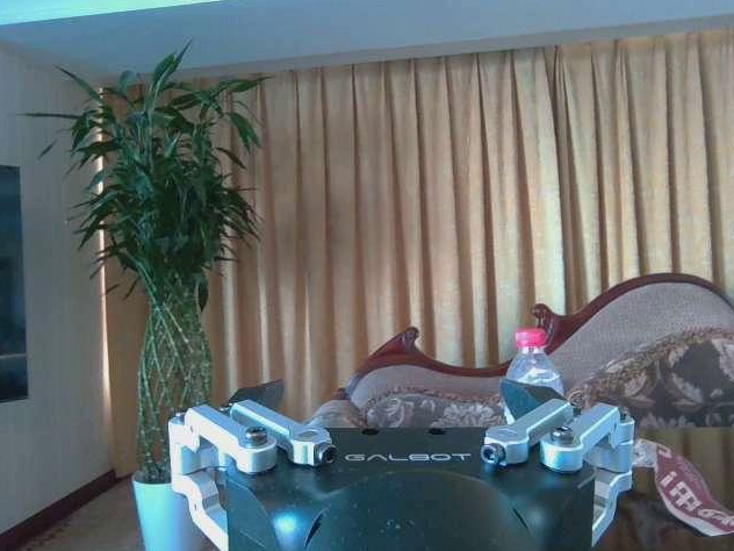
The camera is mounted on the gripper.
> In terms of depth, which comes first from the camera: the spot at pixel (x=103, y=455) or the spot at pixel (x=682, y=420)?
the spot at pixel (x=682, y=420)
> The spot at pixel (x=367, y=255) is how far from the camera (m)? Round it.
2.6 metres
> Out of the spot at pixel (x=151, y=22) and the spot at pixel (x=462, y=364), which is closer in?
the spot at pixel (x=151, y=22)
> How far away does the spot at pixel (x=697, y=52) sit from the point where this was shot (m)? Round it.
2.4 metres
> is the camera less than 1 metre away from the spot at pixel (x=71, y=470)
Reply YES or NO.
NO
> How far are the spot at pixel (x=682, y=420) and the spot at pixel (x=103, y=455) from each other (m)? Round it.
2.9 metres
